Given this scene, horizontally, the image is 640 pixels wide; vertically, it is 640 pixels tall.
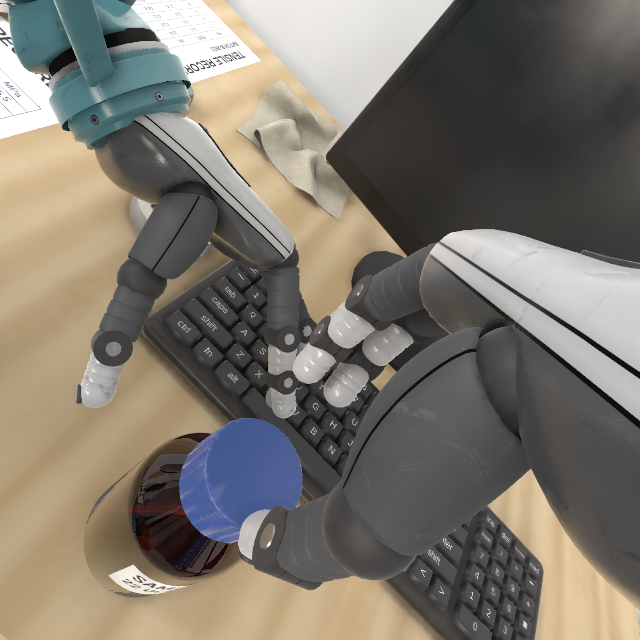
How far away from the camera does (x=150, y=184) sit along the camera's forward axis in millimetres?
220

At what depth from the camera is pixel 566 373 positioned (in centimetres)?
6.5

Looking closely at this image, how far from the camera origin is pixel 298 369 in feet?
0.629

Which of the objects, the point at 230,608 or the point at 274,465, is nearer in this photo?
the point at 274,465

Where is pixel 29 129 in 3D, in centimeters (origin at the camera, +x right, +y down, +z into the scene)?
(-24.0, -15.8, 38.4)

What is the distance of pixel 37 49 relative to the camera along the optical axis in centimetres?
19.8

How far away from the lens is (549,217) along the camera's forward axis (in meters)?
0.436

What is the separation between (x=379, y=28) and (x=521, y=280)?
2.444 feet

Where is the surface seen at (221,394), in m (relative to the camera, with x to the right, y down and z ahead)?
(-0.075, 0.057, 0.354)

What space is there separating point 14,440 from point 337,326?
218 mm

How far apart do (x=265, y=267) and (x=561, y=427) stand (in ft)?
0.684

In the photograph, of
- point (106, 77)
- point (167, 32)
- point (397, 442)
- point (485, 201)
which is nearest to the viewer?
point (397, 442)

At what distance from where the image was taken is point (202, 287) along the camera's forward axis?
15.38 inches

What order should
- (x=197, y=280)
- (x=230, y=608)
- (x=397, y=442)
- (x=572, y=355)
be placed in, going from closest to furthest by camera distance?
(x=572, y=355), (x=397, y=442), (x=230, y=608), (x=197, y=280)

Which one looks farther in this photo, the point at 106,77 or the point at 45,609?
the point at 45,609

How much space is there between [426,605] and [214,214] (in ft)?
1.128

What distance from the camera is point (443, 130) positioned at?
1.468 feet

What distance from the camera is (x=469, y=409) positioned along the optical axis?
8.0cm

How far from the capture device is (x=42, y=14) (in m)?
0.191

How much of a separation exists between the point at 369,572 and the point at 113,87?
208mm

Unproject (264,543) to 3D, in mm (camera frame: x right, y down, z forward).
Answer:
(-15, 60, 125)

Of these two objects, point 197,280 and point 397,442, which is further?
point 197,280

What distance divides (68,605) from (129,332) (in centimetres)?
15.9
